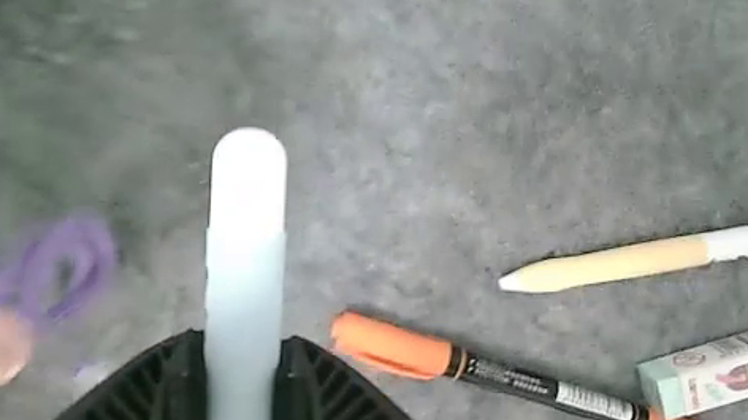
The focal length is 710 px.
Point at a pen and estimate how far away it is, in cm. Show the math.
Position in the image: (246, 225)
Opposite edges: (208, 373), (273, 376)
Span in the image = √((273 − 208)² + (376 − 373)²) = 65 px
Physical span ≈ 1.2 cm
Depth = focal length × physical span / span in the image = 710 × 1.2 / 65 = 13.1 cm
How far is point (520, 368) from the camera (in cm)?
25.1
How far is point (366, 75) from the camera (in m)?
0.237
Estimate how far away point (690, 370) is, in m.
0.241
